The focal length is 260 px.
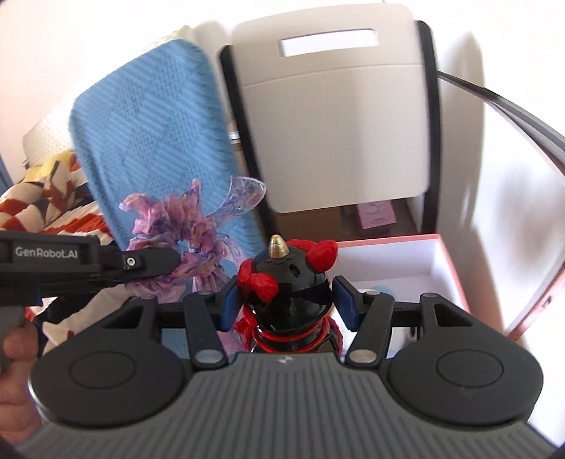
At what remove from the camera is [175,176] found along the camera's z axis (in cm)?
37.2

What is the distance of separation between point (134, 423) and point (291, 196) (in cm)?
42.7

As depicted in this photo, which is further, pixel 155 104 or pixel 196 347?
pixel 155 104

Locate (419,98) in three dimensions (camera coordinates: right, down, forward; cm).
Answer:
(20.3, -20.8, 33.1)

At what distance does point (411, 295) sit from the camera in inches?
16.94

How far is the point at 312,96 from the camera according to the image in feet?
1.158

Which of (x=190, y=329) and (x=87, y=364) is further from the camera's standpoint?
(x=190, y=329)

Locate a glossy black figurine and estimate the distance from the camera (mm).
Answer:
(293,293), 111 mm

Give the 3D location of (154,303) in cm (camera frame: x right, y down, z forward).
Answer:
(-4.7, 2.5, 8.1)

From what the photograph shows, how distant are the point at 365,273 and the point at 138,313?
1.465ft

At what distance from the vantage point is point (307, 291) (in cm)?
11.3

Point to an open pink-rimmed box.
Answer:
[406, 268]

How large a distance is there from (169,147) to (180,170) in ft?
0.127

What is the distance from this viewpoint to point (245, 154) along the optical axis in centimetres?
40.7

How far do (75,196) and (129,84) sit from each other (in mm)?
797

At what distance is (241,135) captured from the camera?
0.391m

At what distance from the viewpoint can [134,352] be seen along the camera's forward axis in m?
0.056

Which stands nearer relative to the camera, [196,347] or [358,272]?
[196,347]

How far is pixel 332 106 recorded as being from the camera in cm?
35.9
